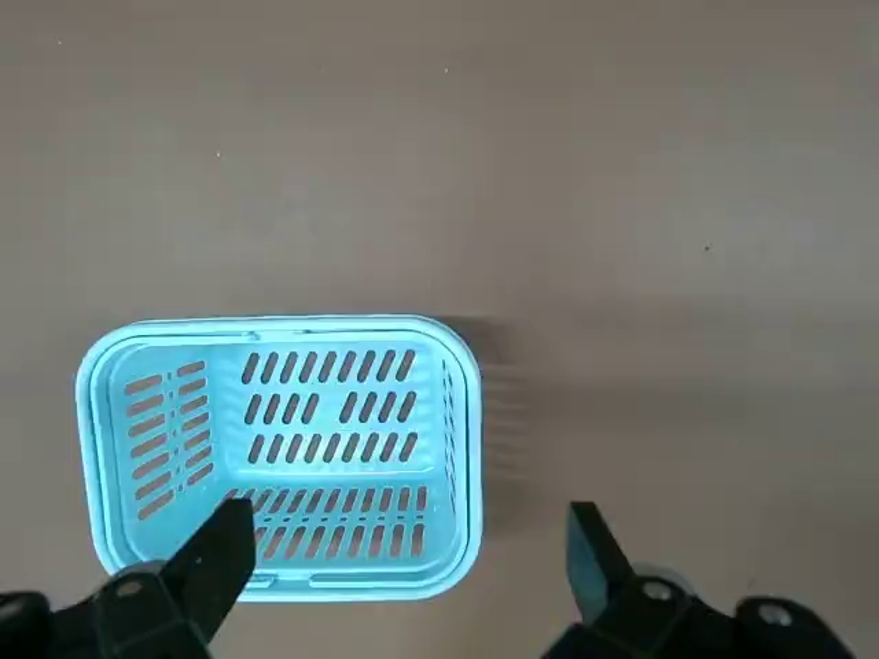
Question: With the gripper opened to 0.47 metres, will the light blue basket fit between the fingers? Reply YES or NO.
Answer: YES.

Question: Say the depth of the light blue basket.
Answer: Approximately 0.606 metres.

